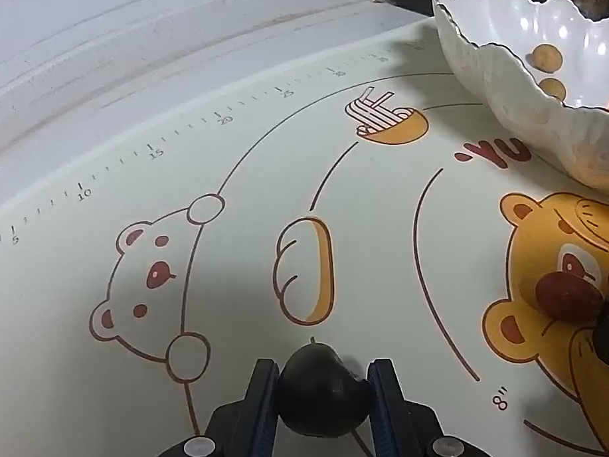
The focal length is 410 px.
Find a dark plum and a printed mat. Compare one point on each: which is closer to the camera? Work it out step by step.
Dark plum: at (323, 399), depth ≈ 10.4 cm
Printed mat: at (62, 242), depth ≈ 18.0 cm
Compare the depths: 10.4 < 18.0
Closer to the camera: dark plum
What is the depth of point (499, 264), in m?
0.174
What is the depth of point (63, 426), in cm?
12.5
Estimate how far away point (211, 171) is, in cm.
21.0
